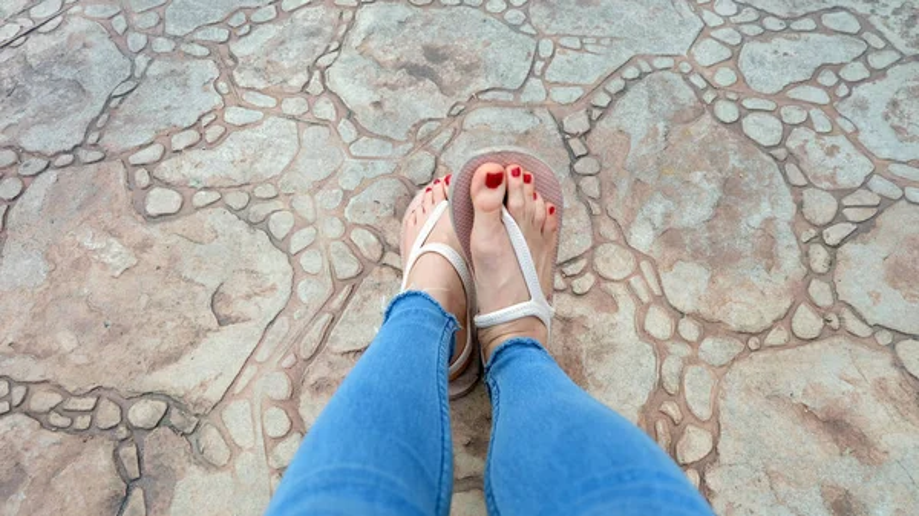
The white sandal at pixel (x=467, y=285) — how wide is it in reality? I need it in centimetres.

7.5 cm

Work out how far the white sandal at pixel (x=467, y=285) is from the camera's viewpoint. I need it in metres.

0.827 m

